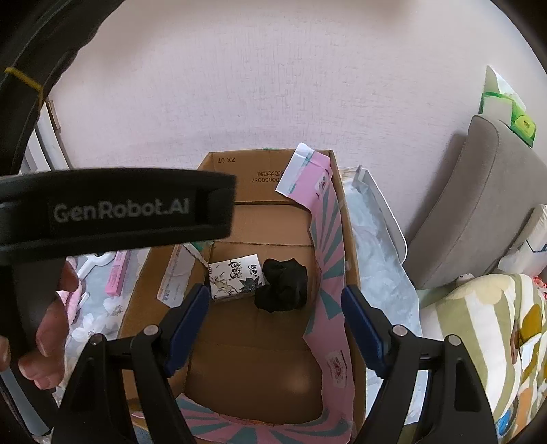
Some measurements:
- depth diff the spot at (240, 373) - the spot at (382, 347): 11.2 cm
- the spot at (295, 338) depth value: 19.9 cm
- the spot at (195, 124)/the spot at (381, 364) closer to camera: the spot at (381, 364)
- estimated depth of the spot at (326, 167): 26.7 cm
